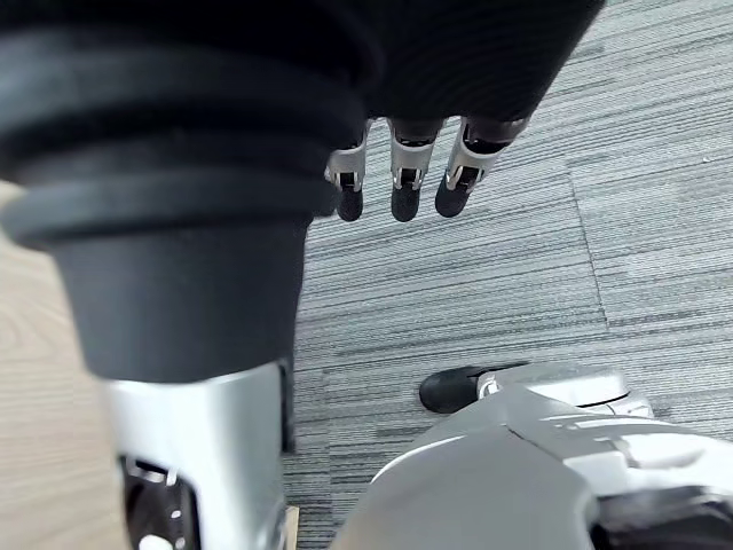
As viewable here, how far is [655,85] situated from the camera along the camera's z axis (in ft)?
1.952

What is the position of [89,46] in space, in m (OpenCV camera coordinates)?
(-0.035, -0.032, 0.044)

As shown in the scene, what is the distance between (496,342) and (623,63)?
22.59 inches

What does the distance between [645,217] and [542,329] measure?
9.73 inches

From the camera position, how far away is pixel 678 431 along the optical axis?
0.124m

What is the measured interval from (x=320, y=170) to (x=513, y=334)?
57.2cm

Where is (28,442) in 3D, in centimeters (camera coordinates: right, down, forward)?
(-26.8, 12.4, 27.2)

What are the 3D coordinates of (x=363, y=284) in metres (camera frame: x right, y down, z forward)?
(0.013, -0.010, 0.664)

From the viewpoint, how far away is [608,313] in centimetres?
52.9

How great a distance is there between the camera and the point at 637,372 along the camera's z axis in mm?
499

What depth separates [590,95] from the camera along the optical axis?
24.60 inches

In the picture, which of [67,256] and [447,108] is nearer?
[67,256]

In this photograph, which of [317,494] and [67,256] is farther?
[317,494]

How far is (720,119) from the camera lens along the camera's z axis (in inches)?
21.64

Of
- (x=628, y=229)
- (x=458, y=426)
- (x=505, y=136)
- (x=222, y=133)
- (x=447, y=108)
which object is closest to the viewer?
(x=222, y=133)

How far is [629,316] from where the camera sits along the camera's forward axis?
0.520 meters

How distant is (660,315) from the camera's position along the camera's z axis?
0.509 m

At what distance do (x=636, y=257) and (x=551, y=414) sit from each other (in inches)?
20.53

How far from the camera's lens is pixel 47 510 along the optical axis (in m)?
0.276

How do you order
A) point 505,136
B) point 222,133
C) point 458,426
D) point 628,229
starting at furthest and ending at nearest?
point 628,229
point 458,426
point 505,136
point 222,133

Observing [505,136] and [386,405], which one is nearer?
[505,136]

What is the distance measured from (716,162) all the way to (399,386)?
63.5 centimetres

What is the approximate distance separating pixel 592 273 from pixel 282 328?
0.625 meters
